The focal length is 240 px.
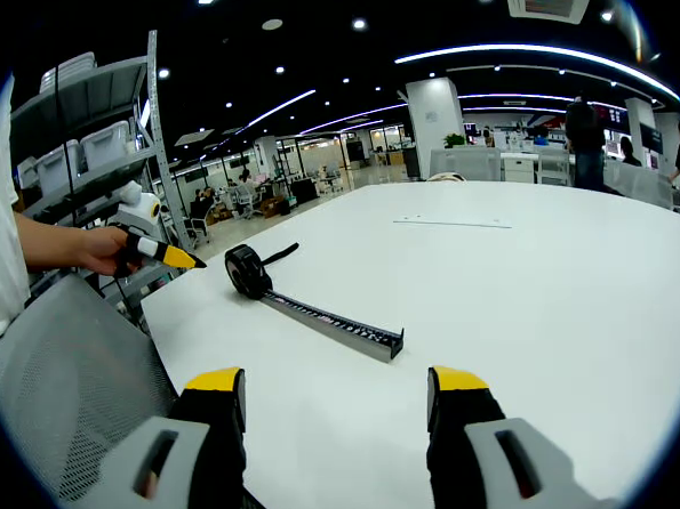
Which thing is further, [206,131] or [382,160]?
[382,160]

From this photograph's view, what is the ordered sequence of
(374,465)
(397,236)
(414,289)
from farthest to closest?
1. (397,236)
2. (414,289)
3. (374,465)

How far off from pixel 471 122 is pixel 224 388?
23.966 ft

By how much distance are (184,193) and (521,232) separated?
6.27 m

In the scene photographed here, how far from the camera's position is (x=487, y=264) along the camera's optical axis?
1.071 ft

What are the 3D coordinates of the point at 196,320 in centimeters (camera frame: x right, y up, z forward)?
(-24.8, -11.3, 35.4)

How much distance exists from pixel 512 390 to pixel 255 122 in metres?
6.45

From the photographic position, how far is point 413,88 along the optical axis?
14.152 ft

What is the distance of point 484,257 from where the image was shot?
34.8 cm

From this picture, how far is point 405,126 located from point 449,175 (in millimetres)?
5203

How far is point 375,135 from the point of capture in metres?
5.50

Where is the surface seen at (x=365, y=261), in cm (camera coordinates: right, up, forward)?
(4.4, -1.3, 42.7)

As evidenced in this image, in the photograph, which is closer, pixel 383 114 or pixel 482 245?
pixel 482 245

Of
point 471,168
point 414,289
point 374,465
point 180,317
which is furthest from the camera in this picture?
point 471,168

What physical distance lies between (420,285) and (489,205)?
1.429 ft

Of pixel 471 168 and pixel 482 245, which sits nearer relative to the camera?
pixel 482 245

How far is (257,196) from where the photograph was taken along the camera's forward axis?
5.28 m

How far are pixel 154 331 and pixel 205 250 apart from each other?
370.5cm

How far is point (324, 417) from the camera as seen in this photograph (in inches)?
6.68

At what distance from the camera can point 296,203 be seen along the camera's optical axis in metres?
5.04

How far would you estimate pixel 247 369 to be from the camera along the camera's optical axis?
0.24 metres

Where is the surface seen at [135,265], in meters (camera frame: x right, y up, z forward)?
(-0.342, -0.017, 0.299)

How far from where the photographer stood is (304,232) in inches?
26.86
